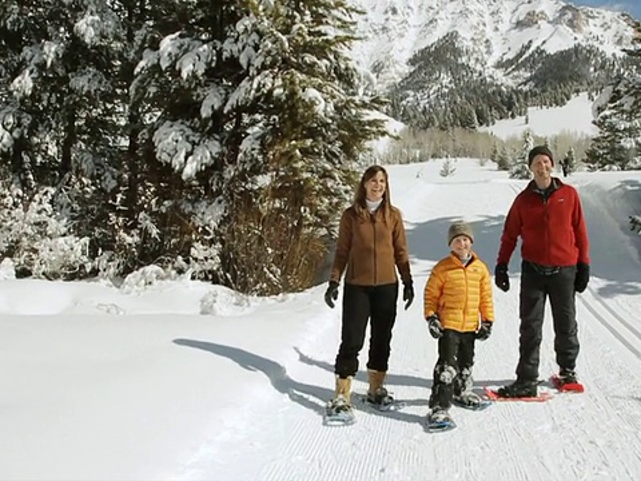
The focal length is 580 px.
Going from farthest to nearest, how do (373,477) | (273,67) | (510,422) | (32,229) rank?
1. (32,229)
2. (273,67)
3. (510,422)
4. (373,477)

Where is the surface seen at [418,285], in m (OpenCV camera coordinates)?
(1.58, 0.72, 9.20)

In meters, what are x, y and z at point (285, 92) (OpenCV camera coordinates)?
(-0.53, -2.23, 8.74)

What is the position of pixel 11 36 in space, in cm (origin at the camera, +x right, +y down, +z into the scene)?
(-644, -425, 1231)

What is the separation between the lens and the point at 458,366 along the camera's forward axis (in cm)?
448

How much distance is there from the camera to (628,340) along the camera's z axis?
20.6ft

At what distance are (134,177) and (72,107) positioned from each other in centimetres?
199

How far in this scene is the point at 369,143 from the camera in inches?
413

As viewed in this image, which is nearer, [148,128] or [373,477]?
[373,477]

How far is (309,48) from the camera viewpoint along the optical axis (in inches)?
374

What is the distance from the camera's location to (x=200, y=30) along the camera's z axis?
10015 mm

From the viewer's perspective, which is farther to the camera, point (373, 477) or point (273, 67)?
point (273, 67)

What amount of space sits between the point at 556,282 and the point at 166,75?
7707 millimetres

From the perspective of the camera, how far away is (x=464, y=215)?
15452mm

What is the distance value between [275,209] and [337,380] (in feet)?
16.4

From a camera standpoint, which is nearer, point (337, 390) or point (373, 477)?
point (373, 477)

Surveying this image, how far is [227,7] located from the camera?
9.76 meters

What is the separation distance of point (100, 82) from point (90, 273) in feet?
12.5

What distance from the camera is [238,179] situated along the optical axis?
9.59 metres

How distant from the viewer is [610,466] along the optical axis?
11.6 ft

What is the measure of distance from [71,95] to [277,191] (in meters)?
5.46

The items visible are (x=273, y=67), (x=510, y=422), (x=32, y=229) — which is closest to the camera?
(x=510, y=422)

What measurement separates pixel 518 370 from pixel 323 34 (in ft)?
22.3
